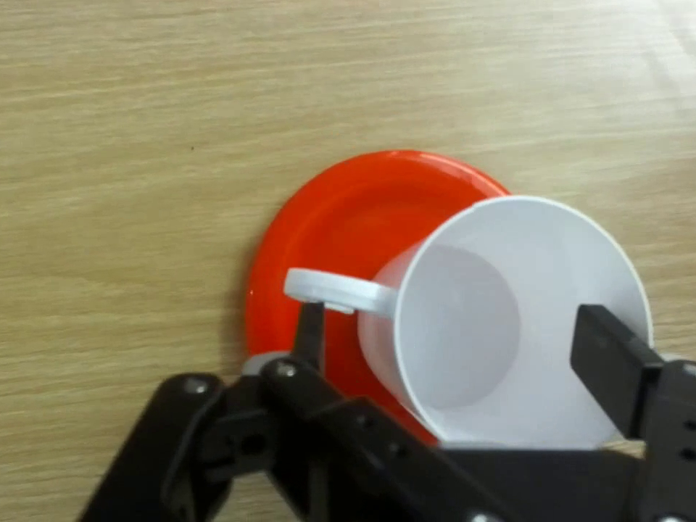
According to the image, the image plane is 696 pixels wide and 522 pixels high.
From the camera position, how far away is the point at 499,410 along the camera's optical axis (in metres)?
0.205

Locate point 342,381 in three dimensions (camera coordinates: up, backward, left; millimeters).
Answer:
(-49, -216, 2)

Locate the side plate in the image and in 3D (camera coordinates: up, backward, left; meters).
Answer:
(356, 210), at (0.021, -0.223, -0.004)

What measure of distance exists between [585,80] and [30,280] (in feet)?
0.839

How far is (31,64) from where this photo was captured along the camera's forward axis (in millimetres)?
222

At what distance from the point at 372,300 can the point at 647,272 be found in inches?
5.74

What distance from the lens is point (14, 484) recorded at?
204mm

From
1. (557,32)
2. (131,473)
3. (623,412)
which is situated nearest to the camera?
(131,473)

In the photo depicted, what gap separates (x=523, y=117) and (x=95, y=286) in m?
0.198

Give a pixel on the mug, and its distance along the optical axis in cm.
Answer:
(457,326), 21.9 cm

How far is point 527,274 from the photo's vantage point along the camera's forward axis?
0.205 meters

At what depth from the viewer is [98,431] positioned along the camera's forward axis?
209 mm

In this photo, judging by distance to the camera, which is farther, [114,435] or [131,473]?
[114,435]

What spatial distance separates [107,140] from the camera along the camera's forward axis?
22.1cm

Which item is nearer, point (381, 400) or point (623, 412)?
point (623, 412)

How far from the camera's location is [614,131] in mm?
245

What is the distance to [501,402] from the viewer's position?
20.9 centimetres

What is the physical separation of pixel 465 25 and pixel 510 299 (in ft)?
0.417

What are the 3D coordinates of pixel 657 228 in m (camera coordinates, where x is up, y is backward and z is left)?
(0.015, -0.242, -0.142)
